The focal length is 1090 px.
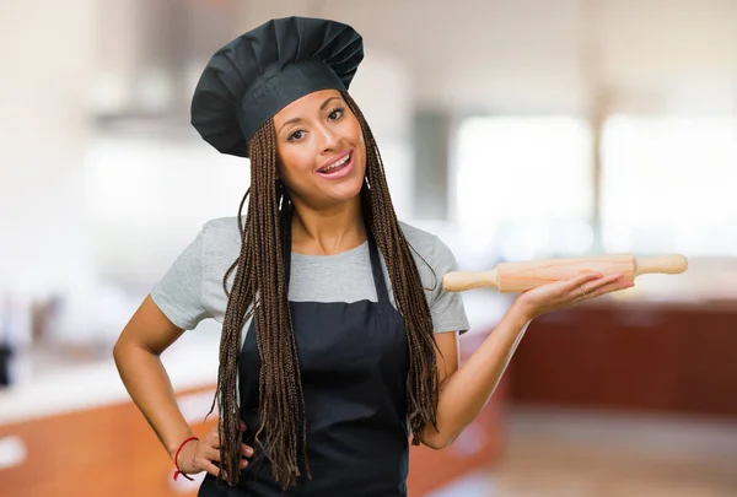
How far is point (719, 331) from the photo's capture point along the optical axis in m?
5.87

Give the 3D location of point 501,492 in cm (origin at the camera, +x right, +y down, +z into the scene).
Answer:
(57, 104, 463)

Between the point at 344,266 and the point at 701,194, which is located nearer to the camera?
the point at 344,266

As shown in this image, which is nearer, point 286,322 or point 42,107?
point 286,322

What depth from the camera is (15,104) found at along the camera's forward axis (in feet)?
12.2

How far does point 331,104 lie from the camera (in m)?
1.41

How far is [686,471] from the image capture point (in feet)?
16.9

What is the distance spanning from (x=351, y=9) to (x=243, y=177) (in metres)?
2.72

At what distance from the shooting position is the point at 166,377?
156cm

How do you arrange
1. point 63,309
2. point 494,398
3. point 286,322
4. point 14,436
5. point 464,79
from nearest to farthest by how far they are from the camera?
point 286,322
point 14,436
point 63,309
point 494,398
point 464,79

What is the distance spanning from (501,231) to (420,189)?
0.75 m

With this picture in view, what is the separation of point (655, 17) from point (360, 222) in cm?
588

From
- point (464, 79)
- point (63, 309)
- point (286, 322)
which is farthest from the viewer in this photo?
point (464, 79)

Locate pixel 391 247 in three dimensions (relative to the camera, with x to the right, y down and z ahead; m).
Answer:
(0.03, 0.00, 1.42)

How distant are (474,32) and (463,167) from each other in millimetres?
1061

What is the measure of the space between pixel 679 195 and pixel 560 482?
9.71ft

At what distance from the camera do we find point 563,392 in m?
6.23

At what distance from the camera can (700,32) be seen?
688 cm

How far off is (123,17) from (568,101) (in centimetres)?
401

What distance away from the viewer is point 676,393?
5.95 metres

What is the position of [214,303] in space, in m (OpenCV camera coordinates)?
(-0.20, 0.07, 1.45)

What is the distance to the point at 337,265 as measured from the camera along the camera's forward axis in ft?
4.73

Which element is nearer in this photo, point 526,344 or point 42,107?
point 42,107
